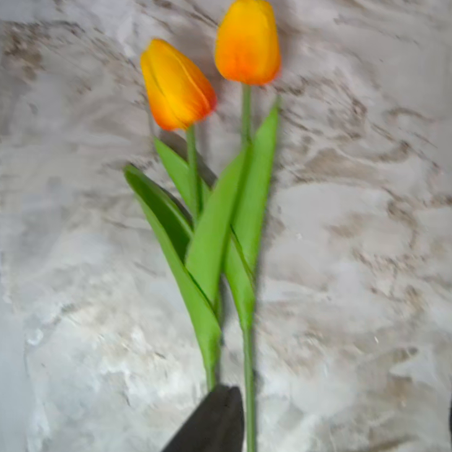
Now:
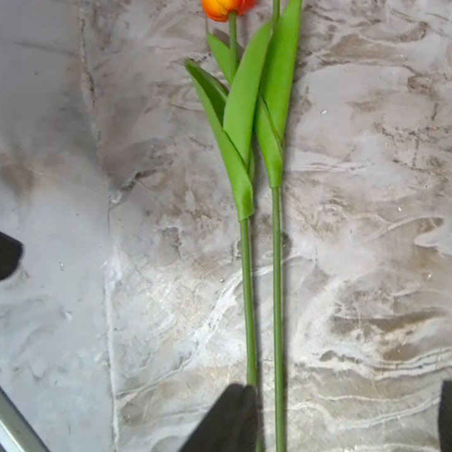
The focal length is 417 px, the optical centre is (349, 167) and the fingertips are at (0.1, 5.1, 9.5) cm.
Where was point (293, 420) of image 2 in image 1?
out of view
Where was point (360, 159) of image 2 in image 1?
[336, 289]
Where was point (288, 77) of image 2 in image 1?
[261, 202]
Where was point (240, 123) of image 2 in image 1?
[207, 262]
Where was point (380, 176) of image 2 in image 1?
[357, 307]
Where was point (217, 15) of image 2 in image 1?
[172, 126]
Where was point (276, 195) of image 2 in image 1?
[247, 332]
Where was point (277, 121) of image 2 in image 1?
[248, 254]
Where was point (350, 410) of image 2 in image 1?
out of view
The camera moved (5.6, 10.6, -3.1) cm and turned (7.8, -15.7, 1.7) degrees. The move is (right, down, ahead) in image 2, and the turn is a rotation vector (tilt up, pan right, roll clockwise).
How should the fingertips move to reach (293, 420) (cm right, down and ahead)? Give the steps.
In image 1: out of view, so can't triangulate
Depth ≈ 24.6 cm
Right of the camera ≈ -3.3 cm
Down from the camera ≈ 13.9 cm
Offset = (right, down, depth) - fingertips = (-3.3, 13.9, 24.6) - (0.1, 5.1, 9.5) = (-3.4, 8.8, 15.1) cm
If I closed now, would that point be between the fingertips? no
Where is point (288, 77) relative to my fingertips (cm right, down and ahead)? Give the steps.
In image 1: (261, 202)
Lens distortion: small
Corrected for the turn = (261, 202) rotated by (-7.8, 15.7, -1.7) degrees = (378, 260)
Parallax in y = 260 - 77 = 183 px
Pixels from centre = 260 - 167 = 93 px
Depth = (focal length * move down - pixels from centre * move ahead) / parallax = (417 * 10.6 - 93 * (-3.1)) / 183 = (4420.2 - (-288.3)) / 183 = 4708.5 / 183 = 25.7 cm
Right of the camera ≈ -3.7 cm
Down from the camera ≈ -5.2 cm
Offset = (right, down, depth) - fingertips = (-3.7, -5.2, 25.7) - (0.1, 5.1, 9.5) = (-3.8, -10.3, 16.2) cm
If I closed now, would that point be between the fingertips? no
